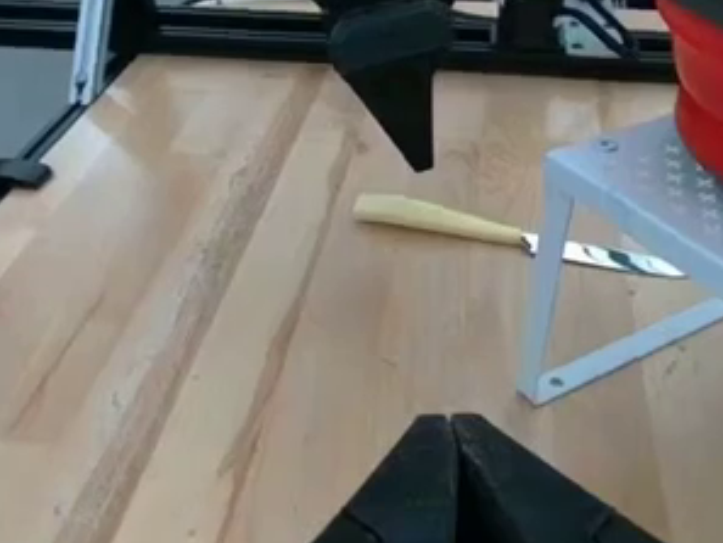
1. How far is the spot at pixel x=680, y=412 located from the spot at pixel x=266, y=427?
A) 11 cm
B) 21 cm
B
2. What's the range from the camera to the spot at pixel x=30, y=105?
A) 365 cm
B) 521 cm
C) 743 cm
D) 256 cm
D
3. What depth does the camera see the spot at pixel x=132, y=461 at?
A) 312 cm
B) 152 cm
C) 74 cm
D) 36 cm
D
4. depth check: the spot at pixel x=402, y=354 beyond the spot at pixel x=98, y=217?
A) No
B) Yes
A
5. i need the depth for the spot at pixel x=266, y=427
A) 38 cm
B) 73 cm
A
